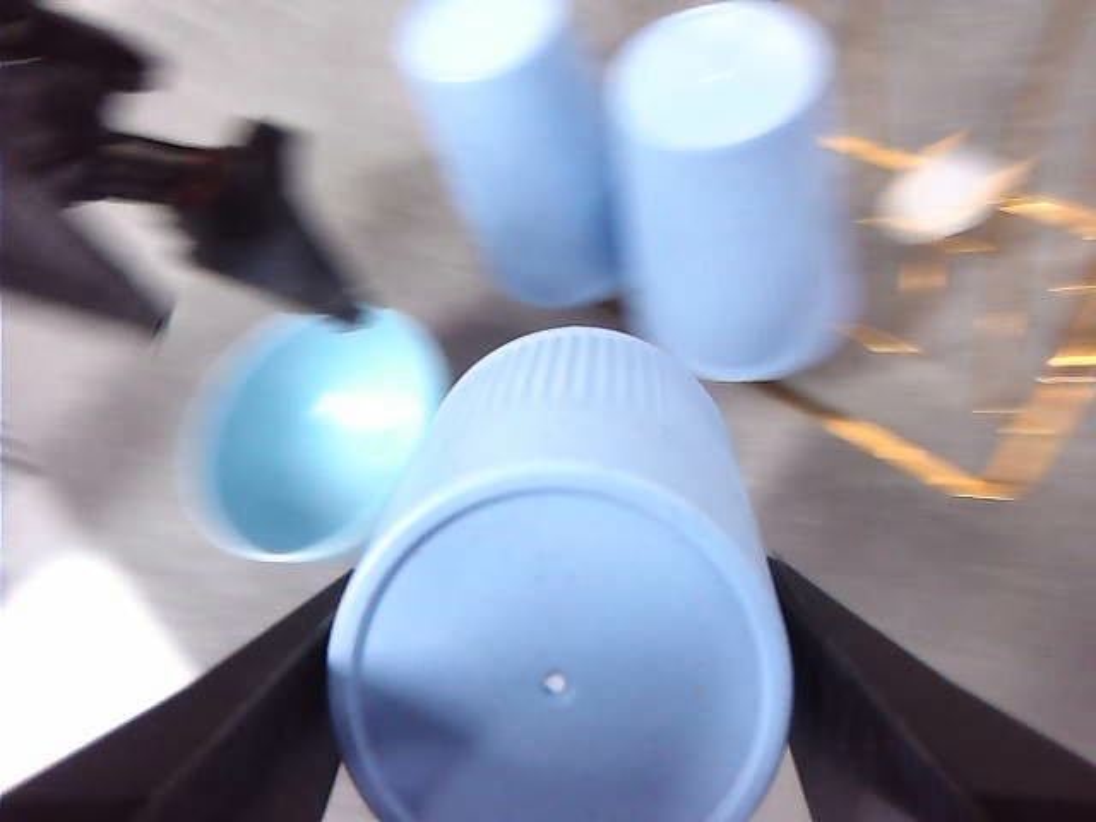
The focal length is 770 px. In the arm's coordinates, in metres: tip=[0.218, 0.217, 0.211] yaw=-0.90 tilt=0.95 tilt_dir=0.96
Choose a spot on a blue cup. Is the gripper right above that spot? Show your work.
Blue cup: at (305, 427)
Spot straight below the gripper: (567, 594)
Gap right in the image ≈ -0.193 m
Gap up in the image ≈ 0.144 m
Image right, in the arm's axes = (cos(yaw), sin(yaw)) = (cos(-0.90), sin(-0.90)) = (0.622, -0.783)
Image up, in the arm's axes = (-sin(yaw), cos(yaw)) = (0.783, 0.622)
Move = gap right * image right + gap up * image up = -0.193 * (0.622, -0.783) + 0.144 * (0.783, 0.622) = (-0.007, 0.241) m
Goal = tip + move = (0.218, 0.217) + (-0.007, 0.241) = (0.211, 0.458) m
Length of the move = sqrt((-0.007)^2 + 0.241^2) = 0.241 m
Lined up (within 0.02 m)? 0.241 >= 0.02, so no
